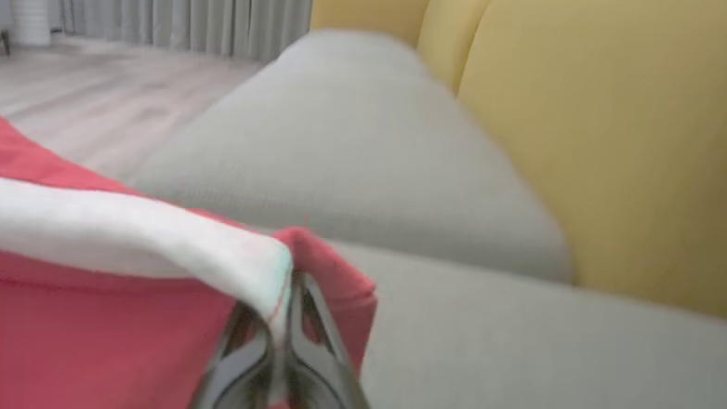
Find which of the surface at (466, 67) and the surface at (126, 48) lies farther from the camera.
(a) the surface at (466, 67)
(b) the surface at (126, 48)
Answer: b
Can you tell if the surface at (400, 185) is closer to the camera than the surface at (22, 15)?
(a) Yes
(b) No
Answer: a
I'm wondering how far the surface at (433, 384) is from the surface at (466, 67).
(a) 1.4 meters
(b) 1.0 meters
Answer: a
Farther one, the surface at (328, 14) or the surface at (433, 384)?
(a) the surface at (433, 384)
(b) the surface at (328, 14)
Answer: b
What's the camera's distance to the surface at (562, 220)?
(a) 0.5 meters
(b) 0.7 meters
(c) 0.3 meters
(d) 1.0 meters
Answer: b
